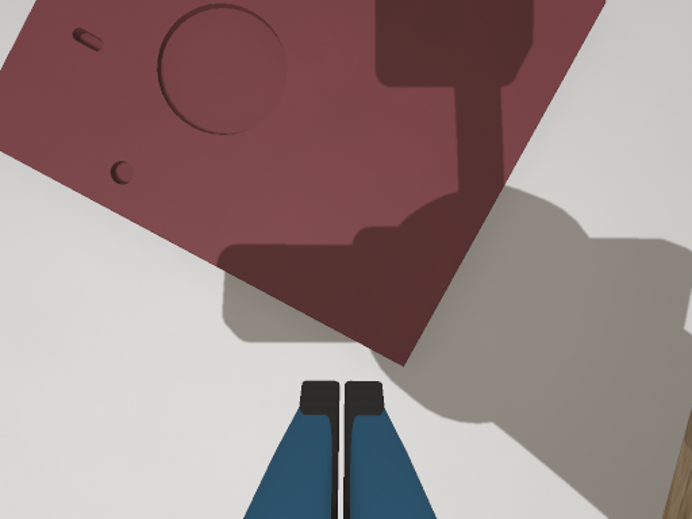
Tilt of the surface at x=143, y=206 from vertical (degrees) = 90
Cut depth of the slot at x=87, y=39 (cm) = 0.5
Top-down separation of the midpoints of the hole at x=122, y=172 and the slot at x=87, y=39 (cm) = 5.2
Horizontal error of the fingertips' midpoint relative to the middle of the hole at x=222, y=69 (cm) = 11.1
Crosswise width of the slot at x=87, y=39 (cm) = 0.5
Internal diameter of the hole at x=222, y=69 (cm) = 5.0
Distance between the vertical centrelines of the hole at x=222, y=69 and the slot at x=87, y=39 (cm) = 5.2
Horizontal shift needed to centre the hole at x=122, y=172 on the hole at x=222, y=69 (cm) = 5.6
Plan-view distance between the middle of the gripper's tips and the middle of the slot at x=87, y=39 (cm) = 14.8
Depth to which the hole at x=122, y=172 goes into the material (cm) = 0.4
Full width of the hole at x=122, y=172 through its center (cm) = 0.9
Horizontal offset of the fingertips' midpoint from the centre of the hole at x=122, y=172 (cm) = 10.5
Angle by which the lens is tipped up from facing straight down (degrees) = 3
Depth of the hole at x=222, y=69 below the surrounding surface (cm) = 0.3
